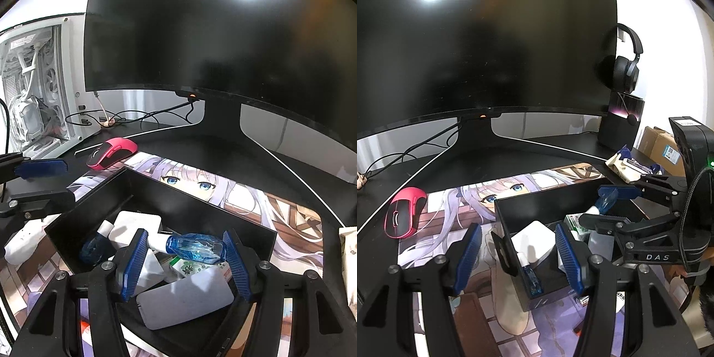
Query: Which is closest to the camera between the curved monitor @ (470, 63) and the spot at pixel (540, 303)?
Result: spot at pixel (540, 303)
Query: How far is the red mouse @ (404, 215) from me, looking through this camera? Measure in mm.
Result: 189
Query: Quick one: depth of the bottle @ (605, 202)? Measure in mm.
Result: 182
Query: what is distance of the spot at pixel (442, 118) to the camera
Measure in mm.
Result: 224
Query: Tell me the distance from the viewpoint to the spot at pixel (652, 139). Measure in mm.
Result: 520
Query: Depth-wise, which is further back, the spot at pixel (623, 195) or the spot at pixel (447, 126)?
Result: spot at pixel (447, 126)
